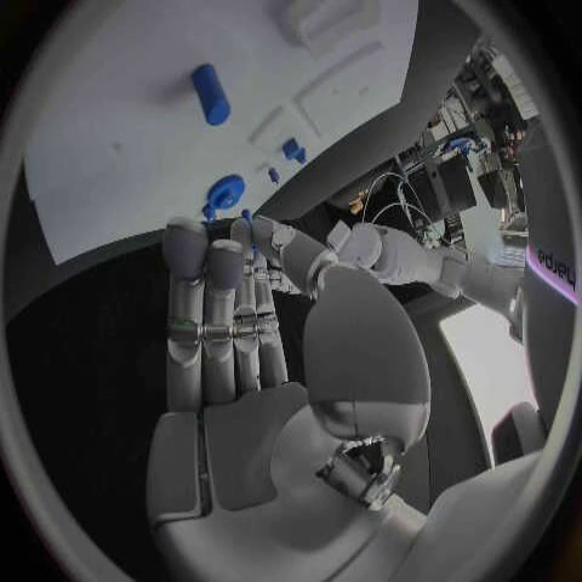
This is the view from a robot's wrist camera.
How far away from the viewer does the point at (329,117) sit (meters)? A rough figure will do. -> The depth is 0.18 meters.
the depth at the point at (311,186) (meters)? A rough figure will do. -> Approximately 0.46 meters.
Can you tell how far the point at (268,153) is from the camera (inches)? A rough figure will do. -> Somewhere near 8 inches.
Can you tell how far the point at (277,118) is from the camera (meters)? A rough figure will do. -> Estimated at 0.15 meters.
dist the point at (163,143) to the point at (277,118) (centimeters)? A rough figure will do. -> Best guess: 12 centimeters.
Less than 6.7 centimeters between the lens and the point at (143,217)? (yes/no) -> no
